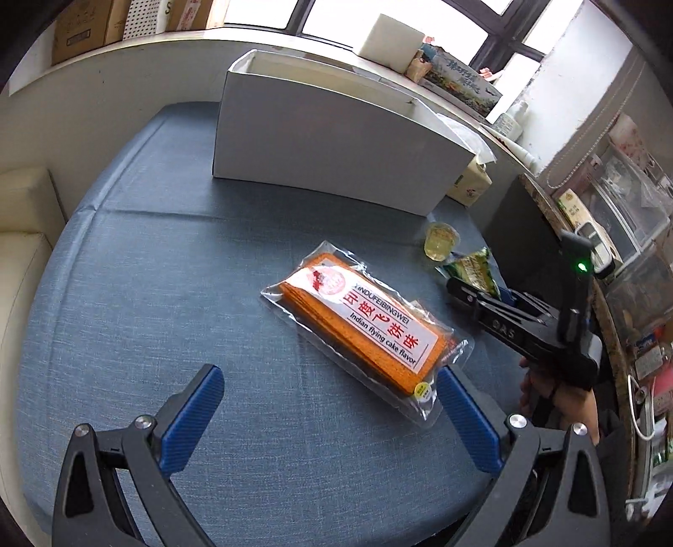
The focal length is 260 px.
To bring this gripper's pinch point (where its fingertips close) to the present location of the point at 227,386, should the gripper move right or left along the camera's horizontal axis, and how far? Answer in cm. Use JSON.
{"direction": "left", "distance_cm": 6.7}

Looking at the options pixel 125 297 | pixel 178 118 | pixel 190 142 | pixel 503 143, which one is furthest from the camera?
pixel 503 143

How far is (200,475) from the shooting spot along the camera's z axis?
11.3 centimetres

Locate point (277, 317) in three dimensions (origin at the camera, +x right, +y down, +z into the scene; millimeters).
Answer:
(-40, 19, 189)

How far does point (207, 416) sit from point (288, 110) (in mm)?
238

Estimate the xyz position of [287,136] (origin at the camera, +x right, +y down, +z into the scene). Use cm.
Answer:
(-4.2, -14.9, 21.4)

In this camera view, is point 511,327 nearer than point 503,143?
Yes

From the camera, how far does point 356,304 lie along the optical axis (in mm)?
187

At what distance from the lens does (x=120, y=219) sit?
0.569 feet

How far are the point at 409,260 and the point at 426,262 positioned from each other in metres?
0.026

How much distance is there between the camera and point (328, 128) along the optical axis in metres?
0.212

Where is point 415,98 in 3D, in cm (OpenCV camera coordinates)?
(14.7, -34.1, 34.3)

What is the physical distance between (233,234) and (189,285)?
0.062 m

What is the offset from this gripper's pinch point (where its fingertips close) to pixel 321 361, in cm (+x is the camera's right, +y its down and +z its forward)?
(-0.8, 1.6, 5.2)

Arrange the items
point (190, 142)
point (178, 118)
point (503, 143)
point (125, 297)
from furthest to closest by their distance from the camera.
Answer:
point (503, 143), point (178, 118), point (190, 142), point (125, 297)

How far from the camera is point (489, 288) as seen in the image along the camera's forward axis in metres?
0.239

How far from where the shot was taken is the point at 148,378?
0.131 meters

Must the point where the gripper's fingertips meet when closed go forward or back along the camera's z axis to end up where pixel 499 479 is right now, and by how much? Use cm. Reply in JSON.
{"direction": "back", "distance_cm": 8.9}

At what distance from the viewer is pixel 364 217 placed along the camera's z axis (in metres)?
0.287

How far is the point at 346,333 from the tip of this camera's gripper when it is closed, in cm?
4.7

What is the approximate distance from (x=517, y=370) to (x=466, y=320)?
110 mm

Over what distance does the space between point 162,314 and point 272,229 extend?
0.123m

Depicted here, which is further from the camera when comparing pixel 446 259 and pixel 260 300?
pixel 446 259

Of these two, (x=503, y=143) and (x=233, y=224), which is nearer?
(x=233, y=224)

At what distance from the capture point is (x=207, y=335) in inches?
6.38

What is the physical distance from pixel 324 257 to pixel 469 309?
18.0 cm

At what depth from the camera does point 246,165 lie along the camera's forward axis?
23.6 cm
